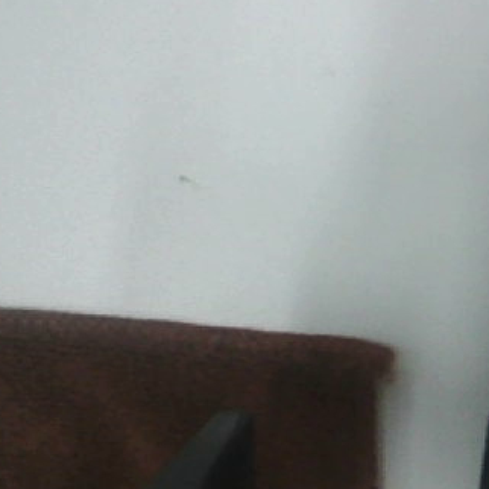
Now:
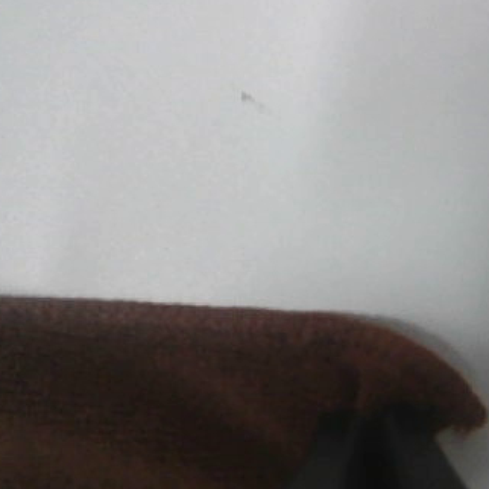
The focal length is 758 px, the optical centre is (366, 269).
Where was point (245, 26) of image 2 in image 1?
[180, 122]
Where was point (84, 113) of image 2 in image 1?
[47, 196]
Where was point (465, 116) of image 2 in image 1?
[364, 188]
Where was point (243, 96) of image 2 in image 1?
[181, 178]
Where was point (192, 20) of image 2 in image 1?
[136, 118]
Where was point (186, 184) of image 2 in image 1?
[133, 251]
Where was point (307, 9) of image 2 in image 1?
[231, 107]
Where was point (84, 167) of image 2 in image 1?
[48, 241]
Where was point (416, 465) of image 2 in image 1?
on the gripper
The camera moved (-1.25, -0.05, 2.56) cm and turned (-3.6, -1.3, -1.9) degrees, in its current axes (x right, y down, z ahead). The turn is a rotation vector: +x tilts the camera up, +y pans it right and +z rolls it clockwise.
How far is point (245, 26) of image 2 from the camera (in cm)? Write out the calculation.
Same point in image 1: (180, 122)
Lens distortion: small
Corrected for the turn = (180, 122) rotated by (3.6, 1.3, 1.9) degrees = (201, 67)
Parallax in x = 201 - 245 = -44 px
Pixels from centre = 201 - 366 = -165 px
Depth = (focal length * move right - pixels from centre * move ahead) / parallax = (758 * (-1.25) - (-165) * 2.56) / (-44) = (-947.5 - (-422.4)) / (-44) = -525.1 / (-44) = 11.9 cm
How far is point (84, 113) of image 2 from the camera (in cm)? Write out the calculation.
Same point in image 1: (47, 196)
Lens distortion: small
Corrected for the turn = (47, 196) rotated by (3.6, 1.3, 1.9) degrees = (68, 138)
Parallax in y = 138 - 113 = 25 px
Pixels from centre = 138 - 269 = -131 px
Depth = (focal length * move down - pixels from centre * move ahead) / parallax = (758 * (-0.05) - (-131) * 2.56) / 25 = (-37.9 - (-335.36)) / 25 = 297.46 / 25 = 11.9 cm
